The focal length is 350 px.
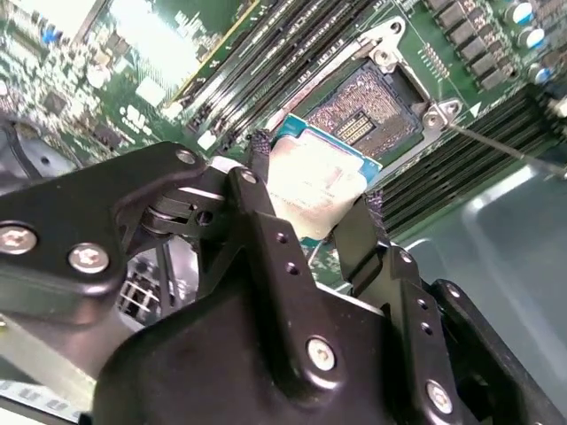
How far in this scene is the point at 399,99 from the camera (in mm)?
189

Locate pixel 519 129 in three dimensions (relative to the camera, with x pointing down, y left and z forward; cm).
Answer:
(-4.6, -13.5, 19.8)

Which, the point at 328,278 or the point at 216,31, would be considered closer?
the point at 216,31

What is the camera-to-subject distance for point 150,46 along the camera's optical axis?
18.1 centimetres

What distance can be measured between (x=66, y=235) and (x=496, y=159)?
0.226 m

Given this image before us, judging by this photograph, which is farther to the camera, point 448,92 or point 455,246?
point 455,246

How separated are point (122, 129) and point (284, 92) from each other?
0.099 metres

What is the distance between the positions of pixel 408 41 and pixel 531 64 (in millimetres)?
66

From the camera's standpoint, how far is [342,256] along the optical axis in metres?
0.143

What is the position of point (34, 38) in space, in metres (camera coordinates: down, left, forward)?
(-0.089, 0.128, 0.180)

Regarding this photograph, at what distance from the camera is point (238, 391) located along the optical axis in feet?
0.186

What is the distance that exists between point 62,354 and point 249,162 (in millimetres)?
86

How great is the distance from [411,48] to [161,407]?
0.188 m

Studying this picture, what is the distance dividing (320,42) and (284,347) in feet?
0.521

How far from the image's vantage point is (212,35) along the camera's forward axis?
6.96 inches

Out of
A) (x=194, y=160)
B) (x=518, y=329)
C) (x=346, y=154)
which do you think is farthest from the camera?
(x=518, y=329)

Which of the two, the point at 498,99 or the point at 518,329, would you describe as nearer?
the point at 518,329

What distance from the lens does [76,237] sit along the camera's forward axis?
0.063 metres

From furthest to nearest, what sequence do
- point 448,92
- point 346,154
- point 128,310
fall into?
point 128,310, point 448,92, point 346,154

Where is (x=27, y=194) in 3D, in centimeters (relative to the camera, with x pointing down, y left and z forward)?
(-0.3, 4.8, 6.6)

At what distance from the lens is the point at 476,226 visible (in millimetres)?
217

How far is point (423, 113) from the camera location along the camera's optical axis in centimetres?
19.3

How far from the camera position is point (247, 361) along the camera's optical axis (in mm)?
62
